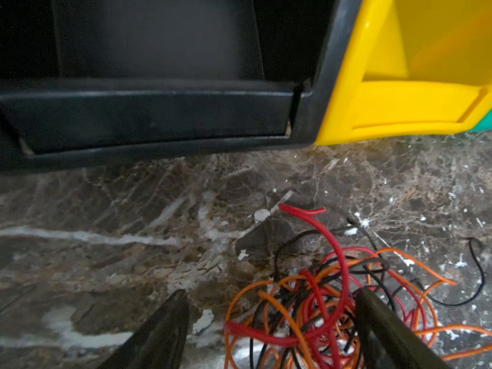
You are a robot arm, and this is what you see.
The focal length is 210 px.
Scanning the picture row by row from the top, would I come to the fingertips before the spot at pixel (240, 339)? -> Yes.
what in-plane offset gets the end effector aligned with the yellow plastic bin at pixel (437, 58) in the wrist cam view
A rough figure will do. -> Slide 5 inches right and 4 inches up.
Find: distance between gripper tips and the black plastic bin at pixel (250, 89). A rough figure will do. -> approx 3 inches
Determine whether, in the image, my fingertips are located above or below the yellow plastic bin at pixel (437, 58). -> The fingertips appear below the yellow plastic bin at pixel (437, 58) in the image.
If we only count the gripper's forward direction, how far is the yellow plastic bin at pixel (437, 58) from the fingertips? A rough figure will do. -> 4 inches along the approach axis.
